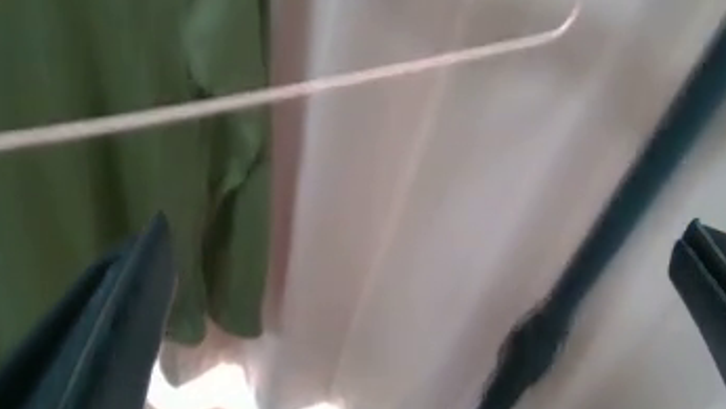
Prompt: Which one is deeper in the image, pixel (254, 321) or pixel (7, 246)?
a: pixel (254, 321) b: pixel (7, 246)
Response: a

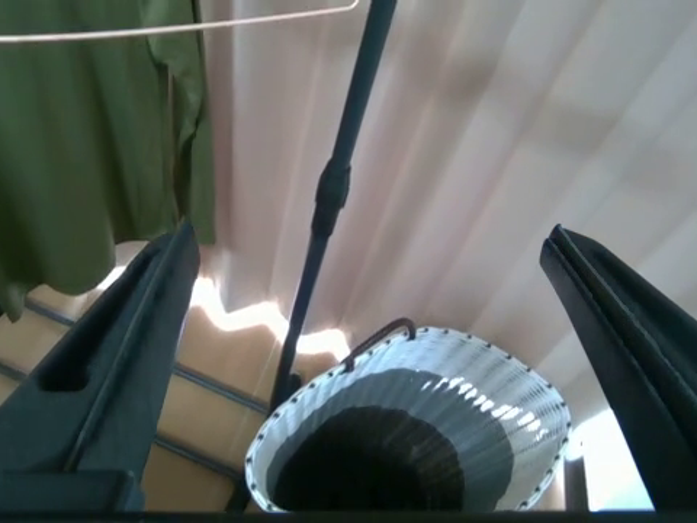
Prompt: Which one is deeper in the image, pixel (416, 305) or pixel (475, 358)?
a: pixel (416, 305) b: pixel (475, 358)
Response: a

